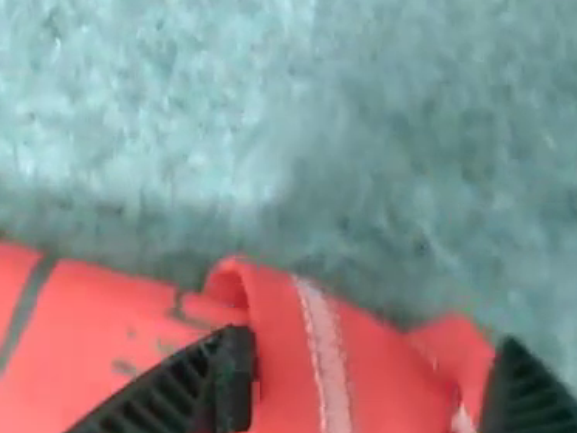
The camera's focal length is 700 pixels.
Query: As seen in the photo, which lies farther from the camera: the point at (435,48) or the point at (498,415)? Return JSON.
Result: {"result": "point at (435,48)"}
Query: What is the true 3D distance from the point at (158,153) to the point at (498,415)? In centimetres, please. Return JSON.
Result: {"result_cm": 8.4}
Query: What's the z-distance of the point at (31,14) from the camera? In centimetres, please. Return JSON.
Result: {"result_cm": 14.1}
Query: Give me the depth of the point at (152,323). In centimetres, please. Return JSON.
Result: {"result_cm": 14.0}
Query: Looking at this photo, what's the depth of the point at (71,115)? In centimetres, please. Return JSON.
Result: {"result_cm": 14.5}
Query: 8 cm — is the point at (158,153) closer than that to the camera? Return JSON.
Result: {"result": false}
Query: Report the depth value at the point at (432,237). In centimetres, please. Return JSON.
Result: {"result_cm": 14.9}
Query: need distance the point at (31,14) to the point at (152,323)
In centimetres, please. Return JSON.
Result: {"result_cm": 6.6}
